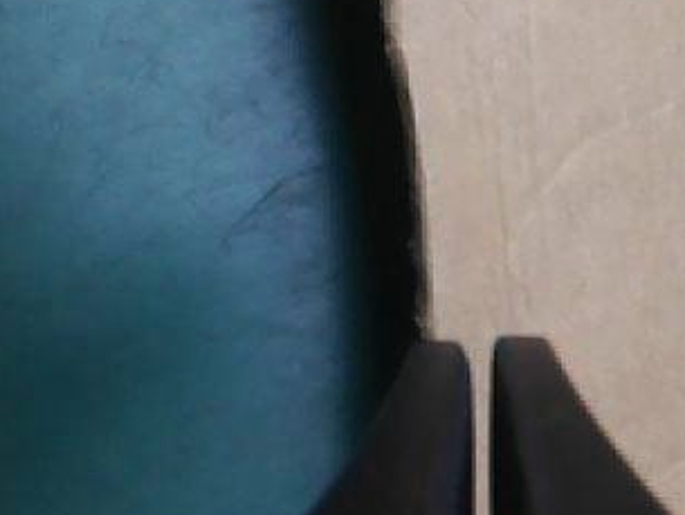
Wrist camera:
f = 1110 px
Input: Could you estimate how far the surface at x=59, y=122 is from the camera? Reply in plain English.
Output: The distance from the camera to the surface at x=59, y=122 is 0.196 m.
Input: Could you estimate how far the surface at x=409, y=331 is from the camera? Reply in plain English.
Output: The distance from the camera to the surface at x=409, y=331 is 0.217 m.
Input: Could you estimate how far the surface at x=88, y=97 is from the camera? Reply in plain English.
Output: The distance from the camera to the surface at x=88, y=97 is 0.198 m.
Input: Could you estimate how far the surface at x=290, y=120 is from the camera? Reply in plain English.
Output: The distance from the camera to the surface at x=290, y=120 is 0.208 m.
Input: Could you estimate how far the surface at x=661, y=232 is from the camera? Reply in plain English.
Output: The distance from the camera to the surface at x=661, y=232 is 0.232 m.
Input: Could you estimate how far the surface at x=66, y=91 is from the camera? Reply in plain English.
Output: The distance from the camera to the surface at x=66, y=91 is 0.196 m.
